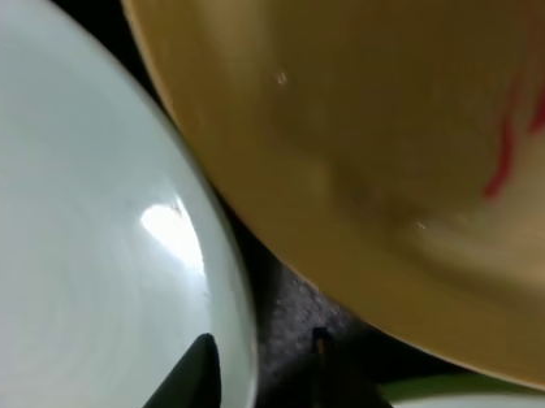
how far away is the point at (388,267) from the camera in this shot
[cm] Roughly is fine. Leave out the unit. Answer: 10
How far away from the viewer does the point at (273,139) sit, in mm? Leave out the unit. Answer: 84
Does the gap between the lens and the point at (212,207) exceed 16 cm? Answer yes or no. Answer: no
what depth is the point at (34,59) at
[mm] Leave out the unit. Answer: 84
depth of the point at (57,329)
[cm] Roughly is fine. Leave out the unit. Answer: 12
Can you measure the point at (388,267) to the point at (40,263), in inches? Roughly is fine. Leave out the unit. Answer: 3
